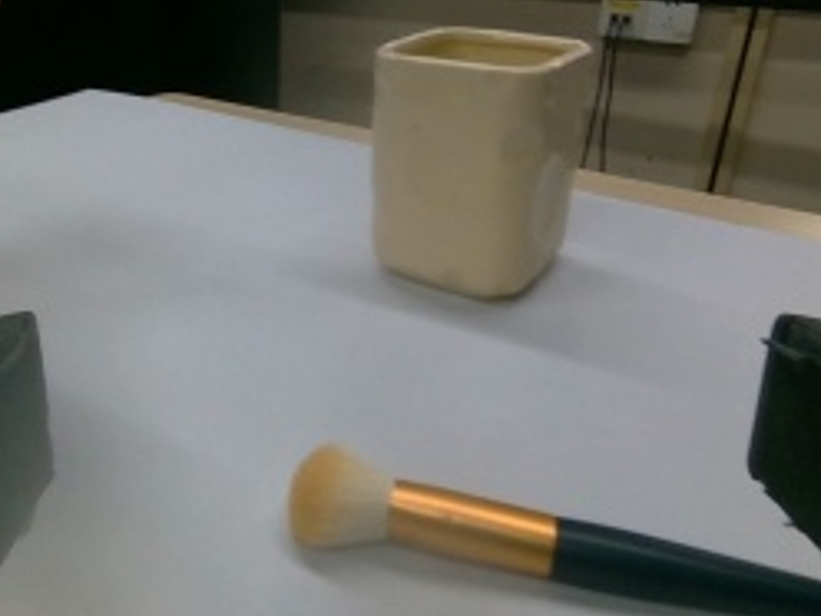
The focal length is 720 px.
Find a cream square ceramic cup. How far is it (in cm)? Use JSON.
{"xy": [478, 87], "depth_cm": 29.0}
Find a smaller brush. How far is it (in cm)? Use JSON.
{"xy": [355, 508], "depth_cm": 20.2}
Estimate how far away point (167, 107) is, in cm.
66.0
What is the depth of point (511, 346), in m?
0.31
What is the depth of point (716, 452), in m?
0.24
